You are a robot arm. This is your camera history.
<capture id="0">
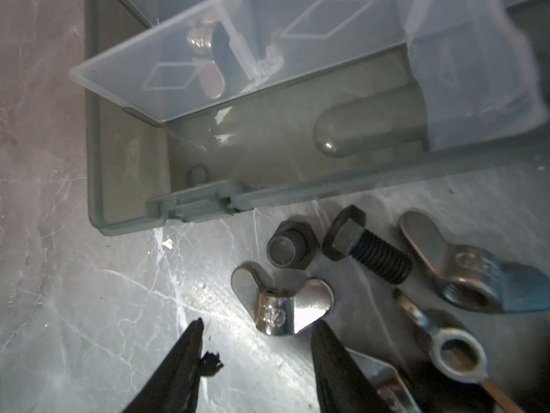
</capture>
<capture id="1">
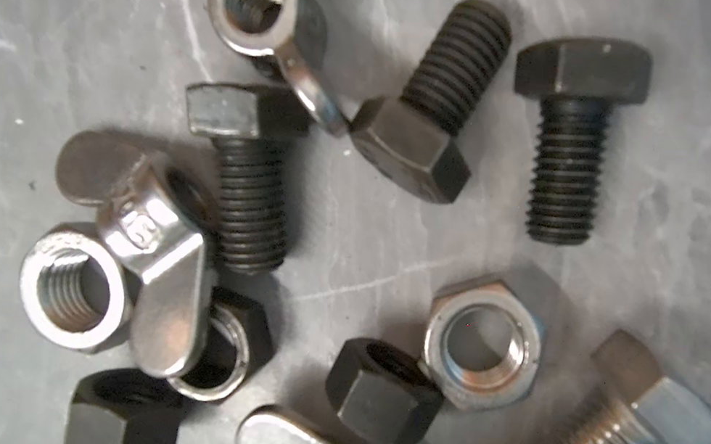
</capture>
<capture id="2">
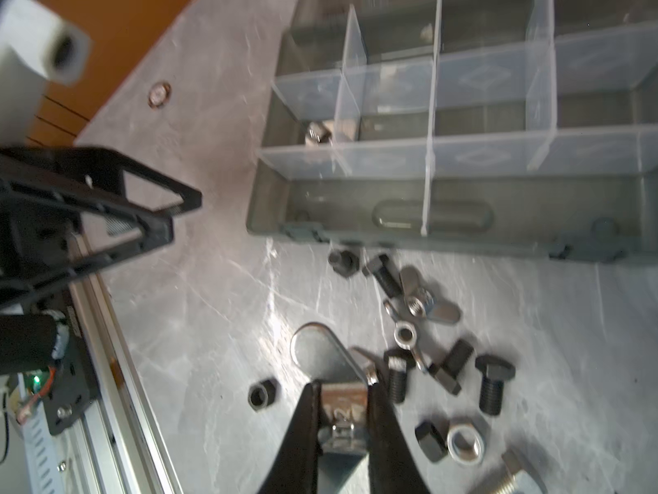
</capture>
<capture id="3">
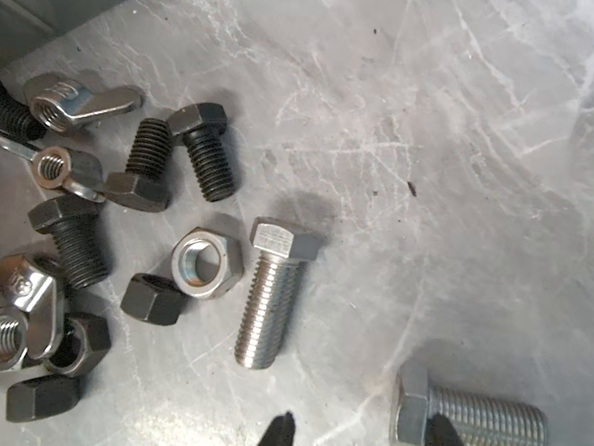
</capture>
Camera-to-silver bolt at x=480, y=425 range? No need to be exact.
13 cm

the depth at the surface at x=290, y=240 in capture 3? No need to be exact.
15 cm

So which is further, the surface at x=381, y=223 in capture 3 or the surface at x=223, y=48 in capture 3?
The surface at x=223, y=48 in capture 3

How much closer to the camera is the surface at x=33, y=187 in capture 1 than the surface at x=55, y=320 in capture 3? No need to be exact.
5 cm

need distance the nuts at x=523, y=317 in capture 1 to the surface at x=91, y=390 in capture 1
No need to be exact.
9 cm

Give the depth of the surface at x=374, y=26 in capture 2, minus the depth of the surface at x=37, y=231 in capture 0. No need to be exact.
7 cm

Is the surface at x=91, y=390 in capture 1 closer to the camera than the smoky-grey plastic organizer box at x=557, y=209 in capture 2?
Yes

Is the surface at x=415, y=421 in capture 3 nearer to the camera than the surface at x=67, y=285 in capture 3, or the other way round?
The surface at x=415, y=421 in capture 3

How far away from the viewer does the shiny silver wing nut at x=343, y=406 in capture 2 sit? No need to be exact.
8 cm

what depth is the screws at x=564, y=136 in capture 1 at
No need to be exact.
9 cm

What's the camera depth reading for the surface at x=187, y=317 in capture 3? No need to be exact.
18 cm

